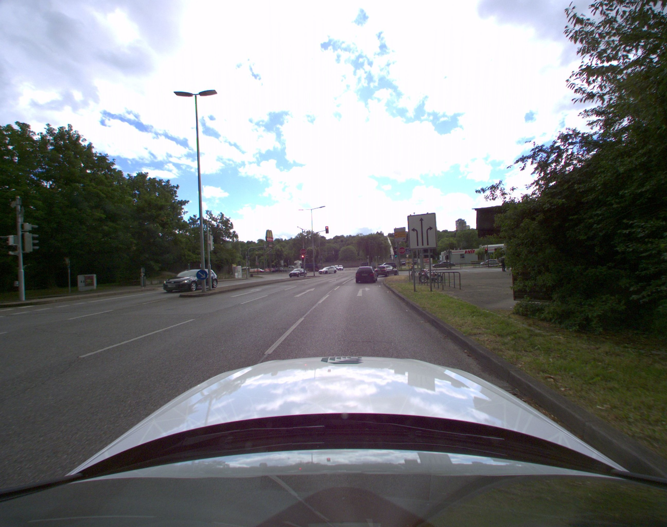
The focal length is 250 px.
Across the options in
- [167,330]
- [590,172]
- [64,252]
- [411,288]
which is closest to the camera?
[590,172]

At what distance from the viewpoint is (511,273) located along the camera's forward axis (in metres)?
5.80

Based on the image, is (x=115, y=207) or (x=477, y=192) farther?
(x=115, y=207)

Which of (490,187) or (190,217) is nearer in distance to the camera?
(490,187)

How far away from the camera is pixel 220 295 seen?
13732 mm

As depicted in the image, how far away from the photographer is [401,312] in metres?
7.67

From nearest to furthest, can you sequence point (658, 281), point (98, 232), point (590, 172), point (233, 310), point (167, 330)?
point (658, 281) → point (590, 172) → point (167, 330) → point (233, 310) → point (98, 232)

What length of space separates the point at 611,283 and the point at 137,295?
1989 centimetres

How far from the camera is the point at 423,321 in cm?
650

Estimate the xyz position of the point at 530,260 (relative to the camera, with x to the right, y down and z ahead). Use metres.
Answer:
(4.10, -0.04, 5.33)

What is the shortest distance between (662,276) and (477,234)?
3.93 meters

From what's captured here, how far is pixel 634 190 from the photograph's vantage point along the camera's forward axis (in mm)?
3866

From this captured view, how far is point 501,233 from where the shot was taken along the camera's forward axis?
5.85 m

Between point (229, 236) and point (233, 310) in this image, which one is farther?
point (229, 236)

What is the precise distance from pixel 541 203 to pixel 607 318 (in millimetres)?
2606

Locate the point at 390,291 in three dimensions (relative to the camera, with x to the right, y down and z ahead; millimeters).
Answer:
(2887, 1592, 13727)

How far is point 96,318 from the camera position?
8.06 m

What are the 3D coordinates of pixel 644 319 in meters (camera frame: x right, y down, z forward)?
(5.39, 1.00, 4.39)

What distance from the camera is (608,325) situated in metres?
4.57

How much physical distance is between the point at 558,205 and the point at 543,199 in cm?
97

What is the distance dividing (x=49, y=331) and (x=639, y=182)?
42.0 feet

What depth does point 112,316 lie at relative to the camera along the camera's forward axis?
327 inches

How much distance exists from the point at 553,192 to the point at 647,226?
5.47ft
